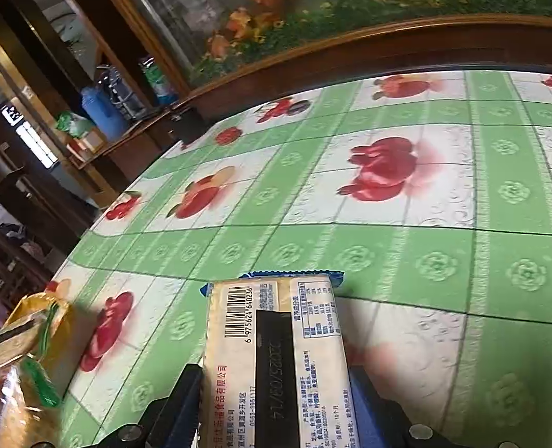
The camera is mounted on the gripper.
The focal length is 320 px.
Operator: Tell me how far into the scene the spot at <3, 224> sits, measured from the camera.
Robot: Somewhere near 3.271m.
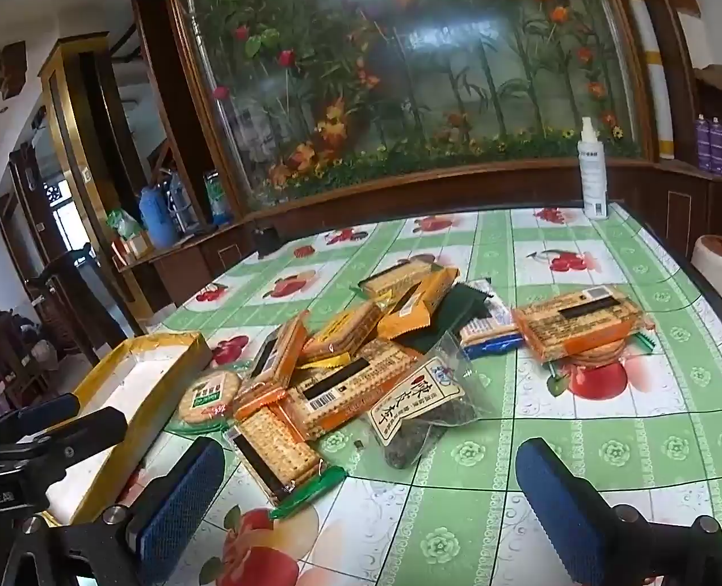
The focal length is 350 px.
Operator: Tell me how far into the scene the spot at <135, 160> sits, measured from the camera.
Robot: Somewhere near 1.940m.
